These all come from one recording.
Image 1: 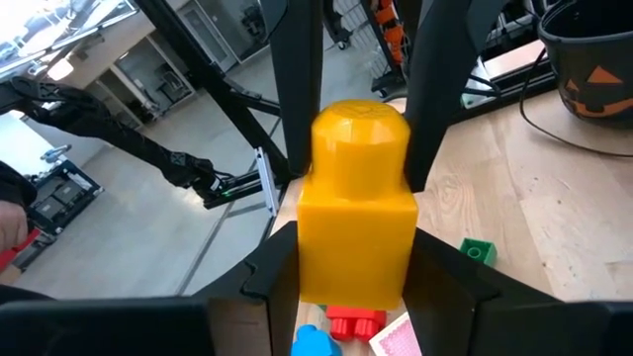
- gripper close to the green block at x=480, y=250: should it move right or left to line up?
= right
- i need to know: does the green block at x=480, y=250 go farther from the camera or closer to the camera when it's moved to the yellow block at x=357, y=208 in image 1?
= closer
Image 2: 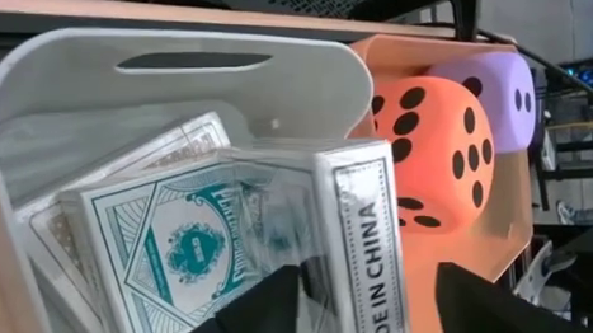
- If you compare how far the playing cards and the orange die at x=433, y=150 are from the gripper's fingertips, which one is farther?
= orange die
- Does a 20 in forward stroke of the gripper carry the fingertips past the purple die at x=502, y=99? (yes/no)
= Yes.
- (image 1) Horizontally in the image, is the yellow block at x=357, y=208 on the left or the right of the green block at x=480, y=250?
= left
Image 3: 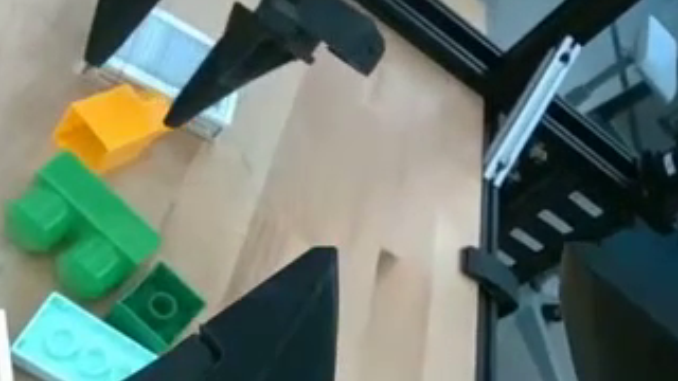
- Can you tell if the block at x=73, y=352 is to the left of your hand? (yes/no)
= Yes.
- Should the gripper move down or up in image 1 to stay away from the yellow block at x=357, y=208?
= down
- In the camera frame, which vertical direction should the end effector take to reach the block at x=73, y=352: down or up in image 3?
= down
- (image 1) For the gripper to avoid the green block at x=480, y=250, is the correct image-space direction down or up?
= up
